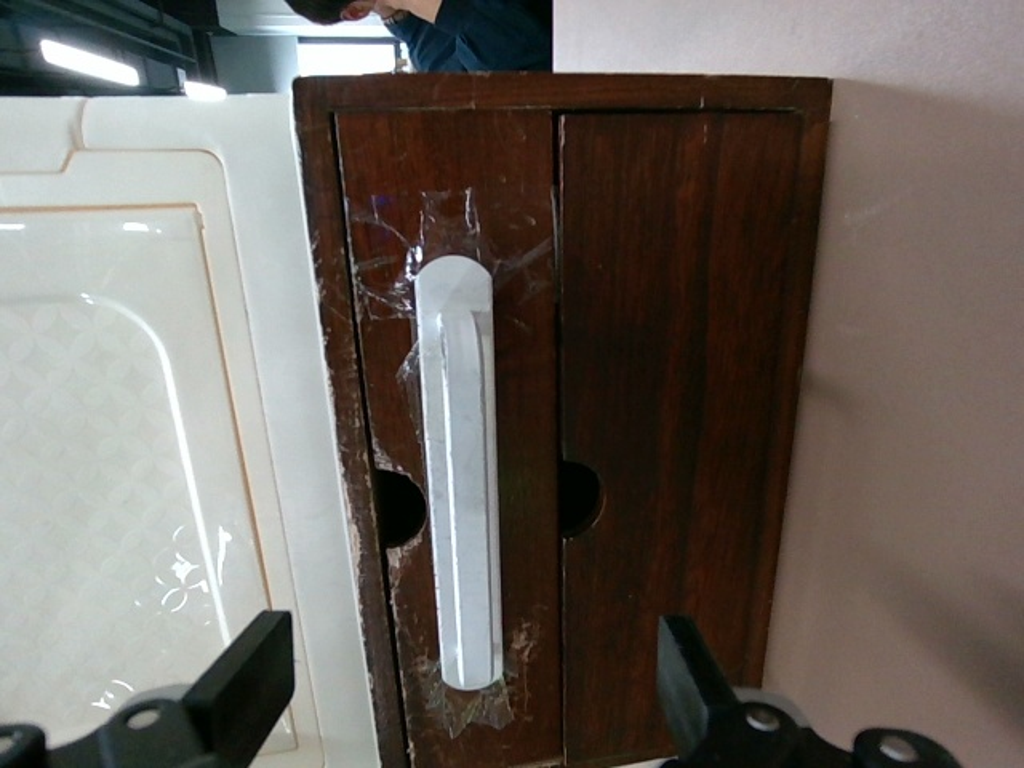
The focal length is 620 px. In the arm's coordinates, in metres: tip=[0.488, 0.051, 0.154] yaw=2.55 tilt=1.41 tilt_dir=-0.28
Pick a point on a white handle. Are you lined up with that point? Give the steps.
White handle: pixel (453, 284)
Where the gripper would land if it went straight down: (1006, 516)
Gap right in the picture ≈ -0.112 m
Gap up in the picture ≈ 0.049 m
Picture right, in the arm's axes = (cos(yaw), sin(yaw)) = (cos(2.55), sin(2.55)) = (-0.830, 0.558)
Picture up, in the arm's axes = (-sin(yaw), cos(yaw)) = (-0.558, -0.830)
Move = gap right × picture right + gap up × picture up = -0.112 × (-0.830, 0.558) + 0.049 × (-0.558, -0.830) = (0.066, -0.103) m
New position = tip + move = (0.488, 0.051) + (0.066, -0.103) = (0.554, -0.052) m
Distance to move = √(0.066² + (-0.103)²) = 0.122 m
Lined up (within 0.02 m)? 0.122 ≥ 0.02, so no
